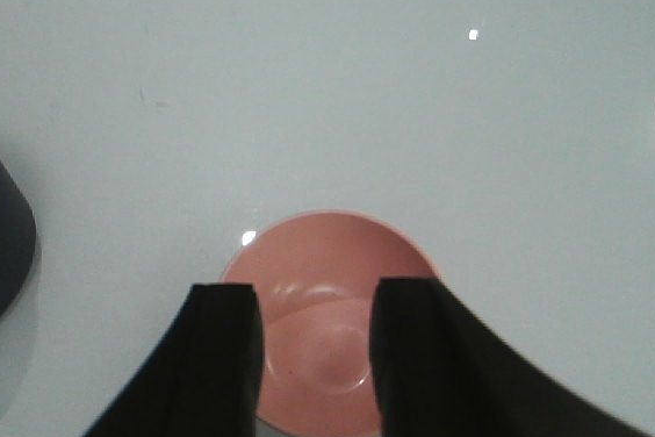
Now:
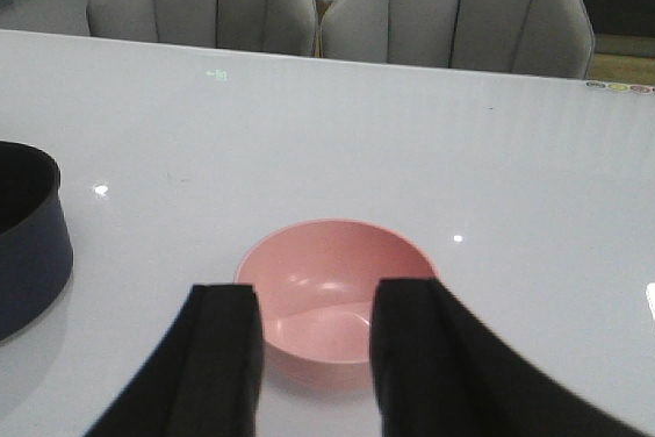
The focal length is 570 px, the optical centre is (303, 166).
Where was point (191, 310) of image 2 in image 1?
on the gripper
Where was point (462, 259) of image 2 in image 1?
[476, 227]
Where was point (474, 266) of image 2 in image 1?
[489, 238]
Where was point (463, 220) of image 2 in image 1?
[482, 166]
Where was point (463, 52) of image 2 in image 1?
out of view
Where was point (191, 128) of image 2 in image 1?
[162, 16]
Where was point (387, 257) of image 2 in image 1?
[389, 257]
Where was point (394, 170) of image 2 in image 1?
[405, 86]
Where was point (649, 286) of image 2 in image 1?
out of view
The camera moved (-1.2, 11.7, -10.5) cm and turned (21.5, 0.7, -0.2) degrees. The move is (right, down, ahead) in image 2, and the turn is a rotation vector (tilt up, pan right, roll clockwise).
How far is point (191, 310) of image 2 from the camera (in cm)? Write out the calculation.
Same point in image 1: it moves with the camera, so can't triangulate
Depth by eye ~ 10.3 cm
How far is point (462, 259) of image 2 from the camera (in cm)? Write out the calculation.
Same point in image 1: (476, 227)
Lens distortion: small
Without the rotation = (476, 227) rotated by (-21.5, -0.7, 0.2) degrees = (488, 464)
Shift in y = 464 - 259 = 205 px
Pixels from centre = 464 - 166 = 298 px
Depth = (focal length * move down - pixels from centre * move ahead) / shift = (570 * 11.7 - 298 * (-10.5)) / 205 = (6669 - (-3129)) / 205 = 9798 / 205 = 47.8 cm
